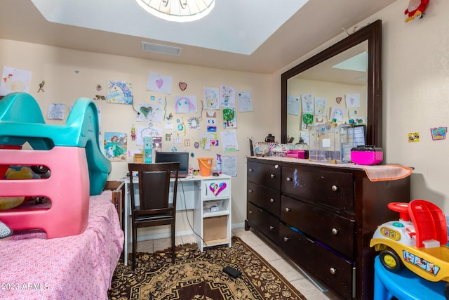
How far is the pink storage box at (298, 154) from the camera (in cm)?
216.4
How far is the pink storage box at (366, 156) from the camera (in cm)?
144.5
